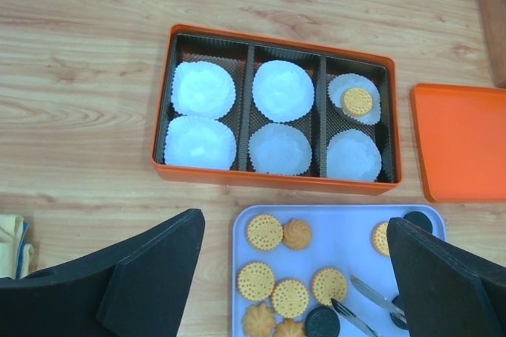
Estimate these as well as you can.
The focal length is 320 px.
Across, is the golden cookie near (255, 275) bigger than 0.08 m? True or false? false
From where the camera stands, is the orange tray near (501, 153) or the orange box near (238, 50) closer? the orange box
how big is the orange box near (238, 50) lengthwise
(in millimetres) 324 mm
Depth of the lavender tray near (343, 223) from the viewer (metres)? 0.450 m
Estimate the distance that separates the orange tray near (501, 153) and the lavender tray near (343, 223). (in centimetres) 31.8 cm
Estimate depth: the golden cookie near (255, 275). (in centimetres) 40.0 cm
